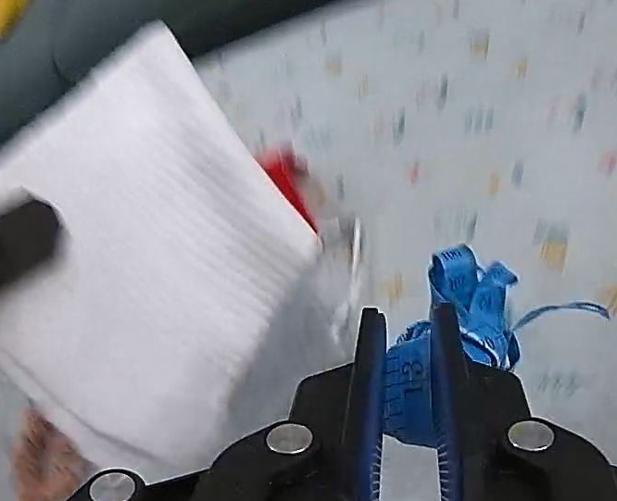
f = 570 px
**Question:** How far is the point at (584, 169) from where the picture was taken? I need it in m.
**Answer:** 0.231 m

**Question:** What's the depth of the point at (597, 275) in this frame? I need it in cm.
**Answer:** 20.8 cm

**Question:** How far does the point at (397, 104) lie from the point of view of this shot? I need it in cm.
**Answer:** 31.1 cm

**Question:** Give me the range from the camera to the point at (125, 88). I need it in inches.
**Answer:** 6.5 in

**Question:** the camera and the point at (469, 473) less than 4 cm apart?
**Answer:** no

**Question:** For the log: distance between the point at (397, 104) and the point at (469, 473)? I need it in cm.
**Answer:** 26.3 cm

